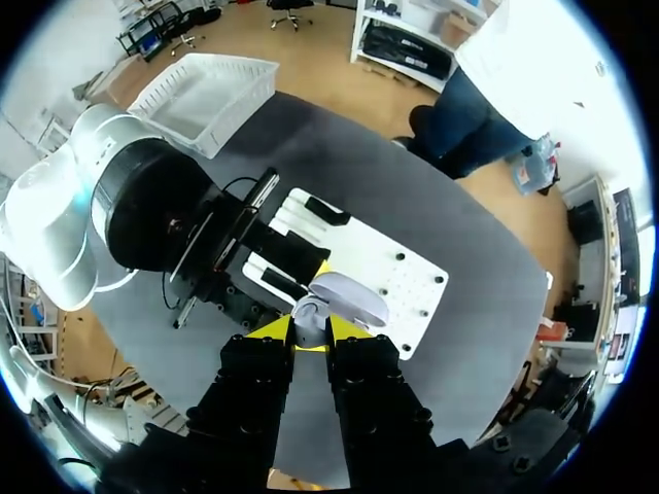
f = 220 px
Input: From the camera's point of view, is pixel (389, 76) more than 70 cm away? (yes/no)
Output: Yes
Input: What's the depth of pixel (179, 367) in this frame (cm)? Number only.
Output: 27
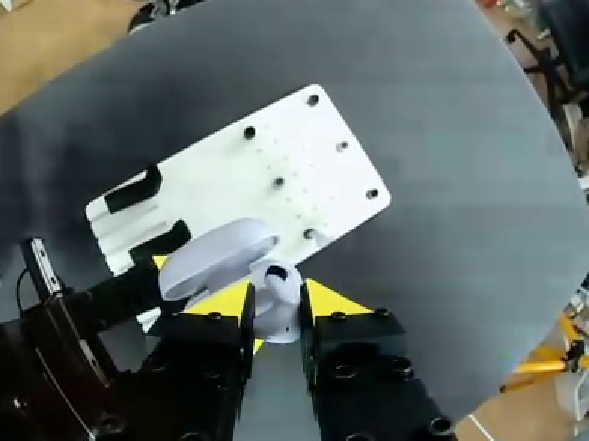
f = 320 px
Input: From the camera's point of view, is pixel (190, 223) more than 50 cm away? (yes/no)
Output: No
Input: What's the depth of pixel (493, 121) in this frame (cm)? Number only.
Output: 38
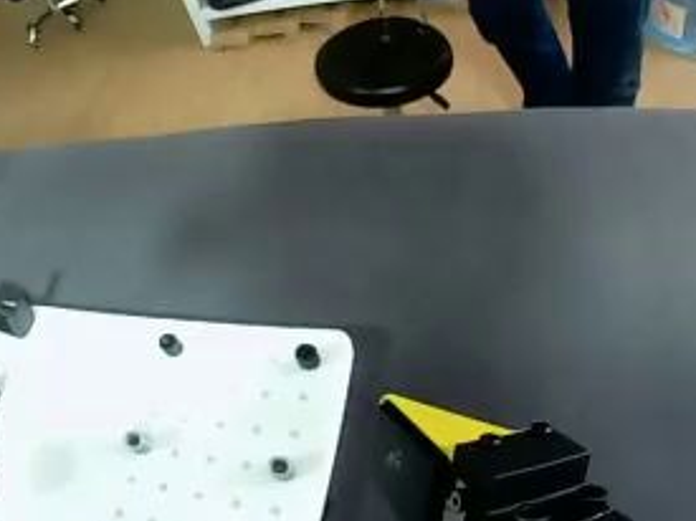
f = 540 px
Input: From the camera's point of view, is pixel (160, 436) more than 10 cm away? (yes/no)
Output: Yes
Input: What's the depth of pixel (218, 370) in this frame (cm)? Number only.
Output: 28
